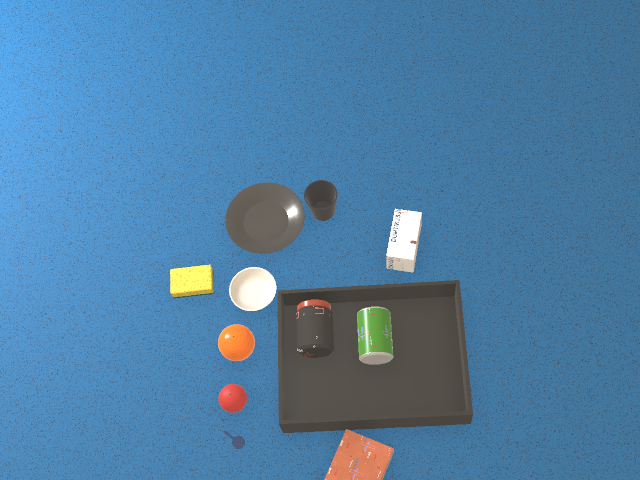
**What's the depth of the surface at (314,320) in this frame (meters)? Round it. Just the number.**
2.1

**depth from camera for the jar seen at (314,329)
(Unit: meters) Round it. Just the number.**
2.1

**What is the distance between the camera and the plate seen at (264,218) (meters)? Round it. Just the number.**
2.3

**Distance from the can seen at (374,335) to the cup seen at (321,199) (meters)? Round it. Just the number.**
0.4

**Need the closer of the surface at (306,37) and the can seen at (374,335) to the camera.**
can seen at (374,335)

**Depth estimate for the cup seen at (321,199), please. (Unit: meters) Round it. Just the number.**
2.3

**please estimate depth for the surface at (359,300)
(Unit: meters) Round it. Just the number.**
2.2

